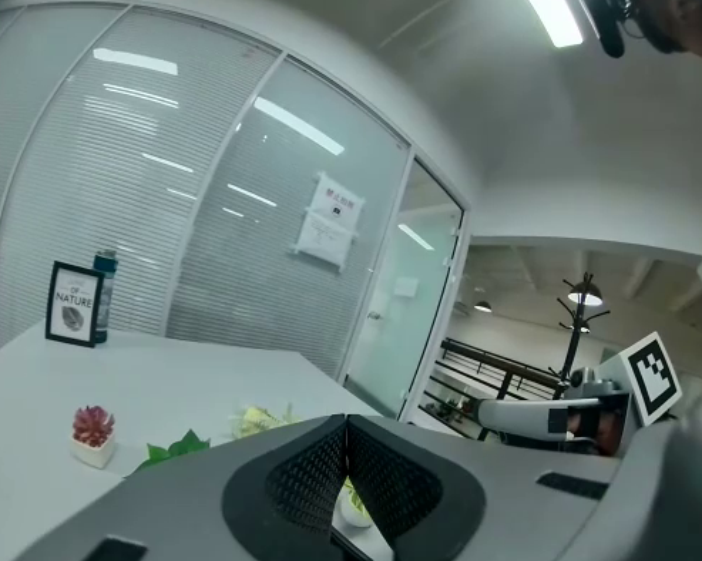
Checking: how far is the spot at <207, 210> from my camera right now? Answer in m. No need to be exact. The camera is 0.91 meters from the spot at <207, 210>.
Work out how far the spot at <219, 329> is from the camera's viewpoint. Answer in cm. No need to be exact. Roughly 97 centimeters.
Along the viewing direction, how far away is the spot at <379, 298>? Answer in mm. I'd estimate 2451 millimeters.
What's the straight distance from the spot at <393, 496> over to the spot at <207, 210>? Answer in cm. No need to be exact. I'd say 119 centimeters.
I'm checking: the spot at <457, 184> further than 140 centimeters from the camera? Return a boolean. True
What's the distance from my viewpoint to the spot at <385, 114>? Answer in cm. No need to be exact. 142 centimeters, roughly.
